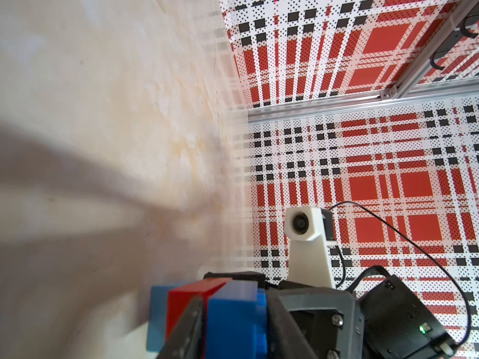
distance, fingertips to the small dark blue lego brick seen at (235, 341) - 24 mm
